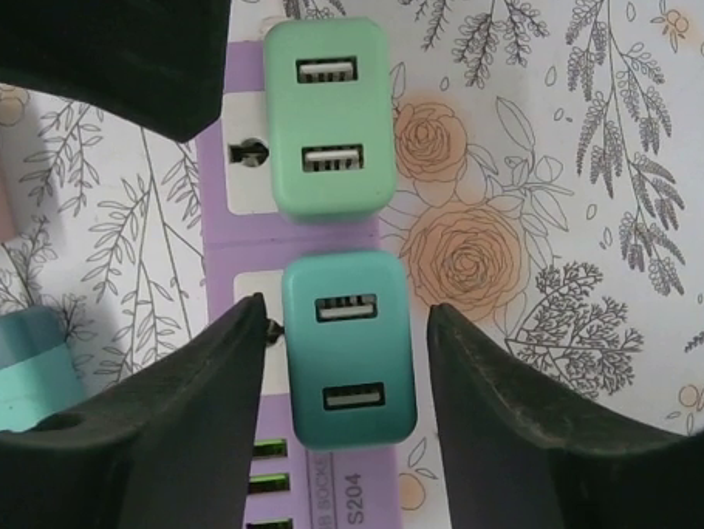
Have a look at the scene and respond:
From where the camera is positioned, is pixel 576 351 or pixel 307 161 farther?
pixel 576 351

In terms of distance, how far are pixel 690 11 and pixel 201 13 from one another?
183 mm

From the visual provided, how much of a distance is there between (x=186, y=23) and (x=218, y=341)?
0.06 metres

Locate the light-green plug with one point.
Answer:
[327,115]

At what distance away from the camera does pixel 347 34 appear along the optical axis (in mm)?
122

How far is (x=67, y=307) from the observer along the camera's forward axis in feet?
0.63

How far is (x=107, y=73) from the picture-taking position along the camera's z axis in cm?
10.8

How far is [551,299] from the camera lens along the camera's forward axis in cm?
20.5

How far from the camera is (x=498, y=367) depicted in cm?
10.0

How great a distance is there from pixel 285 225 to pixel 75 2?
0.274 ft

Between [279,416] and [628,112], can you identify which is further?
[628,112]

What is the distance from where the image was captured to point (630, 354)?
20.8 cm

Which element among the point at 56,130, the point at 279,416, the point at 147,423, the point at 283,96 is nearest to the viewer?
the point at 147,423

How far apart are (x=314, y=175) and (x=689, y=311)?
155 millimetres

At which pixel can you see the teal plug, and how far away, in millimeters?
(344,350), 124 millimeters

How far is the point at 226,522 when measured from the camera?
0.354 ft

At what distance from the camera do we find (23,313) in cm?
17.1

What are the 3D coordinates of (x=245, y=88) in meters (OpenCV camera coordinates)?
(-0.029, -0.048, 0.165)

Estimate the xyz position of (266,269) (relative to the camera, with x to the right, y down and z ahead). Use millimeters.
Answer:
(-23, 1, 167)
